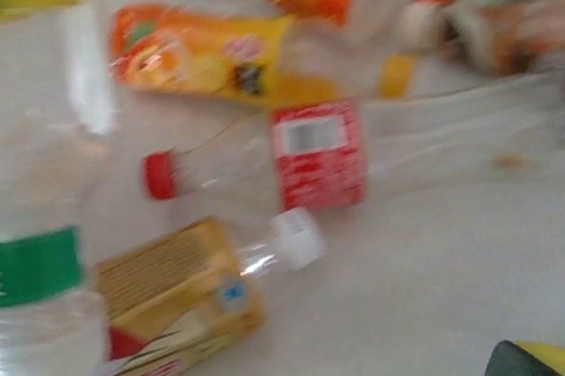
Suppose the green label seen at 21,268 and a cup placed at the exact middle of the image trade positions. Which way does the green label seen at 21,268 travel, left or right?
right
If horizontal pixel positions are counted from the image's left edge, is the green label seen at 21,268's value smaller or larger than the gripper's?
smaller
Under the convention that brightness falls off with distance from the lens in a depth image, which object shows up more brightly, the green label seen at 21,268 or the white cap seen at 297,237?
the green label
